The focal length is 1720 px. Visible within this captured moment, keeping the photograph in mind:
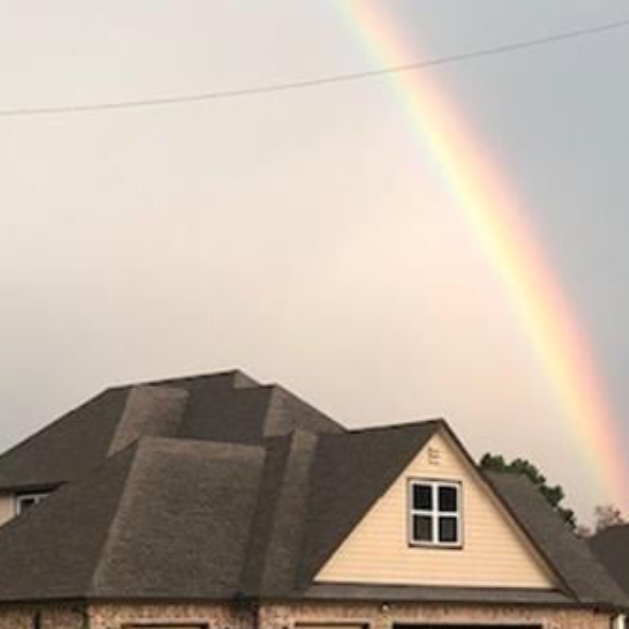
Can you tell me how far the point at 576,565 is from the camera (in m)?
46.9

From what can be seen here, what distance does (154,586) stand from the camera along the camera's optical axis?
3758cm

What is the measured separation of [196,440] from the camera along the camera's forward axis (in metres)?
46.8

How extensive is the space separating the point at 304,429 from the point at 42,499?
766cm

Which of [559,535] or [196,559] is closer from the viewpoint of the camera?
[196,559]

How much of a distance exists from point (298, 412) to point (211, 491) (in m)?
7.75

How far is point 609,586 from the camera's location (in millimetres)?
46827

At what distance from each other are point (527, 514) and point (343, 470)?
8.70 m

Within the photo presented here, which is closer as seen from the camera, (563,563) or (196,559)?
(196,559)

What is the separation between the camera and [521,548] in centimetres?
4344

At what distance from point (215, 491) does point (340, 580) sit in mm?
4255

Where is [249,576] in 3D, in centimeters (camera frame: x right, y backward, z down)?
(-147, -3926, 595)

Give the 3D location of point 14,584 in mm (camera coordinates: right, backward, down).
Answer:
(-6617, -38423, 5956)

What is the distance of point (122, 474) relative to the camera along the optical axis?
4127 cm

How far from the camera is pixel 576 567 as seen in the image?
46717 mm

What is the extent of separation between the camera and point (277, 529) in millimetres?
40641

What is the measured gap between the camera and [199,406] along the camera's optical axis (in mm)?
50637

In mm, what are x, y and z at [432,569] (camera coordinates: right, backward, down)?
(2866, -41662, 6162)

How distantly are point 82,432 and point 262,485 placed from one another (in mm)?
7774

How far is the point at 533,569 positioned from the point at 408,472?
461 cm
